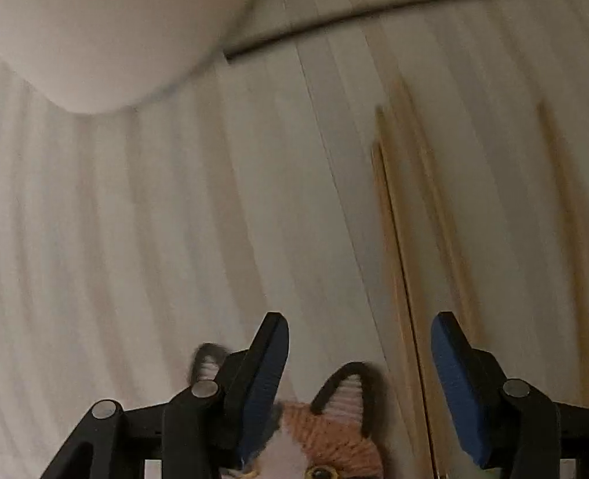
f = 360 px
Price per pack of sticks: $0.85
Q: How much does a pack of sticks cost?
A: $0.85
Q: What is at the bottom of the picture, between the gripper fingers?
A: An animal-shaped item with pointed ears
Q: What's the distance from my viewpoint to the spot at (275, 147)? (in centimetres) No need to be exact.
A: 14 cm
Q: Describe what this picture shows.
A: A gripper's two dark fingers reach over a pale striped surface with several thin wooden sticks, an animal-shaped item with pointed ears, and part of a rounded white object.
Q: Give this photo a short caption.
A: Gripper above thin sticks on a striped surface
